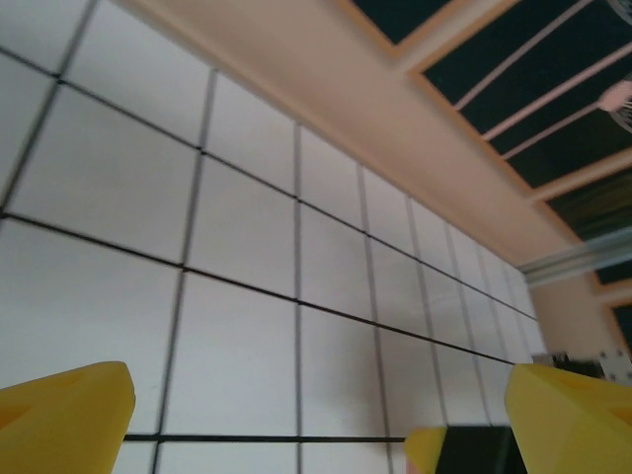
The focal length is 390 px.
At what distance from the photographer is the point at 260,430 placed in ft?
0.82

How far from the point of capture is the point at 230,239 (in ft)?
0.96

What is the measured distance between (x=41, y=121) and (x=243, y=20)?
0.20 meters

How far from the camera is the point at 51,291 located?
7.78 inches

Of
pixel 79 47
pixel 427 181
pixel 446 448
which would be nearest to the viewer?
pixel 446 448

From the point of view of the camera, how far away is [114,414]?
80 mm

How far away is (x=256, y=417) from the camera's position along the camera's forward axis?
25.2 centimetres

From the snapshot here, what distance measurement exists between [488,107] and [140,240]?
0.40 m

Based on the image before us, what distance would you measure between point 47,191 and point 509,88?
44.2 cm

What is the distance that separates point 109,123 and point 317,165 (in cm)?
20.6

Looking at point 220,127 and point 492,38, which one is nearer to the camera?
point 220,127

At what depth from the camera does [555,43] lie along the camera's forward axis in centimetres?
38.0

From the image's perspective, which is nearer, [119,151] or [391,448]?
[119,151]

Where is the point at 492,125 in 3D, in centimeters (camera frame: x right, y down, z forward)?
(21.7, -13.8, 47.3)

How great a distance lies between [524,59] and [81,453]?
0.47 meters

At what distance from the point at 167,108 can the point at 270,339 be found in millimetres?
191

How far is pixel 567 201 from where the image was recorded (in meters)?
0.62

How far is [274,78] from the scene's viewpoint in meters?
0.40

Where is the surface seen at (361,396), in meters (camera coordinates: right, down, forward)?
(0.040, 0.132, 0.326)

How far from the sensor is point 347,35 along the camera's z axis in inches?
14.45

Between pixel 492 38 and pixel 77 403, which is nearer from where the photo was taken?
pixel 77 403

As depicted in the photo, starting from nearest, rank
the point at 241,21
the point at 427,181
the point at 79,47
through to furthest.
the point at 79,47 < the point at 241,21 < the point at 427,181

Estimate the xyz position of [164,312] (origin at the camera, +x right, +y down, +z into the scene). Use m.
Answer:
(-0.090, 0.044, 0.235)
